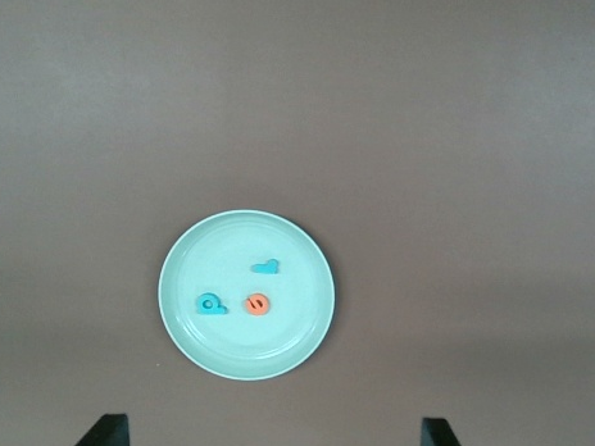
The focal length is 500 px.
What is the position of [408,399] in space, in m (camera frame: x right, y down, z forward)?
(0.135, 0.214, 0.588)

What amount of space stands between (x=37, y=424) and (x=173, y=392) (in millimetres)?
181

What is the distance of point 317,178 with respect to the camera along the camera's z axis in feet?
1.846

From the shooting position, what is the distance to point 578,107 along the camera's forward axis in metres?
0.539

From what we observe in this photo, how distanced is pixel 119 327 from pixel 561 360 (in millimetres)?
530

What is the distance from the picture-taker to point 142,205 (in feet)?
1.891

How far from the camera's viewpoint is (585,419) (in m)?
0.579

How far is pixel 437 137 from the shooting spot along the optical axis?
55.0 cm

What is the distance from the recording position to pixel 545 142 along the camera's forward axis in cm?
54.5

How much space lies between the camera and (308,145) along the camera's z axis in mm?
559

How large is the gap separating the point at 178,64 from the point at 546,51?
15.74 inches

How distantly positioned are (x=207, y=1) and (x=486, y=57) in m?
0.307

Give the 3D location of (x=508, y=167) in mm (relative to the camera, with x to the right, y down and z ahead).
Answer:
(236, -62, 550)

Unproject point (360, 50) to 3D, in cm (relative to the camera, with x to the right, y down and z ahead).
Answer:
(6.9, -18.6, 54.4)

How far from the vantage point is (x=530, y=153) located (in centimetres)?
54.7

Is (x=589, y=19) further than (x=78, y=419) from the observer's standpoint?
No

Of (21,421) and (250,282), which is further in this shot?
(21,421)

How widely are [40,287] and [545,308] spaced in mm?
599

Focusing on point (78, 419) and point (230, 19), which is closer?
point (230, 19)

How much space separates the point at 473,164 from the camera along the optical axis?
1.810ft

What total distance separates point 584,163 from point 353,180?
0.258 m
